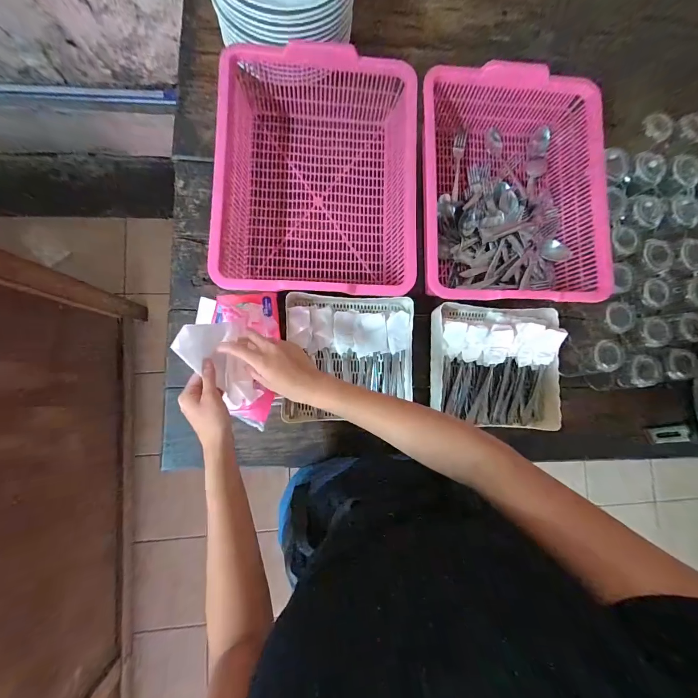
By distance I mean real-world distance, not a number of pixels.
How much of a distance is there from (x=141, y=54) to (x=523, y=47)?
1.048m

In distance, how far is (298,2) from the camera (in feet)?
1.635

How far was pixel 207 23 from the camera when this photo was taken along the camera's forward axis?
0.599 meters

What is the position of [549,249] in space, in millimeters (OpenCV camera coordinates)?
(361, -178, 593)

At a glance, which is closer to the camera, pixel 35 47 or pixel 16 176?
pixel 35 47

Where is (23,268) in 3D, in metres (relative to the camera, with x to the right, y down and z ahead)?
(-0.722, -0.178, 0.732)

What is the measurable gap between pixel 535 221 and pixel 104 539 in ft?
4.482

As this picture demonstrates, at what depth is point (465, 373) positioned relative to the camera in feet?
1.900

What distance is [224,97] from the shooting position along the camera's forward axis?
1.639ft

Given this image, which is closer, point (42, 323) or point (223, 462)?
point (223, 462)

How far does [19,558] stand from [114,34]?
135.0 cm

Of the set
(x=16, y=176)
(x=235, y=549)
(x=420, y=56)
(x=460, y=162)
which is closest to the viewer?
(x=235, y=549)

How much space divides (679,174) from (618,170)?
0.112 meters

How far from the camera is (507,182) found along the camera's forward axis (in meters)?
0.607

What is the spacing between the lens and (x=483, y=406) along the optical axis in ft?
1.926

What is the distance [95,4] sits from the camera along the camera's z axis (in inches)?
33.16

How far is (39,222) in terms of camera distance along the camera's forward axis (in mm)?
1105

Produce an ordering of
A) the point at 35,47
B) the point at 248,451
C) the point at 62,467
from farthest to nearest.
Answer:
1. the point at 35,47
2. the point at 62,467
3. the point at 248,451

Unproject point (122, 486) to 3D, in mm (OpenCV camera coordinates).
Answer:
(-720, 436, 1049)

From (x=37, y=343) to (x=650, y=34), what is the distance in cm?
138.6

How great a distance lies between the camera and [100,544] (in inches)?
37.37

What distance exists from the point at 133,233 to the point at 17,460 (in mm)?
862

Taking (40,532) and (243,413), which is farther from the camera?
(40,532)
